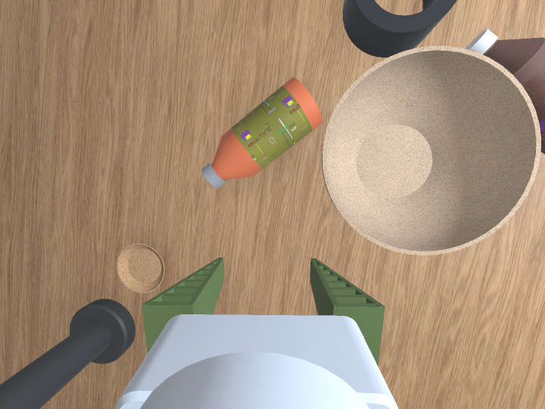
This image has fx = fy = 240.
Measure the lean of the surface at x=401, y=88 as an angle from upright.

Approximately 38 degrees

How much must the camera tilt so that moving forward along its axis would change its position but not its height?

Approximately 82 degrees

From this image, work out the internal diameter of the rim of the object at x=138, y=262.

Approximately 0.07 m

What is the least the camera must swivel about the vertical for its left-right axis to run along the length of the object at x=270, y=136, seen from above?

Approximately 37 degrees

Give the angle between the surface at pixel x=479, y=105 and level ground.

Approximately 62 degrees

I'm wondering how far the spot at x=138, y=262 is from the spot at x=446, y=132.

Approximately 0.43 m

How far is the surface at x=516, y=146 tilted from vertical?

Approximately 10 degrees

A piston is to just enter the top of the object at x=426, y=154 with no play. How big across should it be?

Approximately 0.18 m

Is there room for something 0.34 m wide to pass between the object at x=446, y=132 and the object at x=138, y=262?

No

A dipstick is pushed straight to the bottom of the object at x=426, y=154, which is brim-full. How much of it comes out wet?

Approximately 0.07 m

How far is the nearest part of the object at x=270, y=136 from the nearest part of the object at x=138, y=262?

Approximately 0.13 m

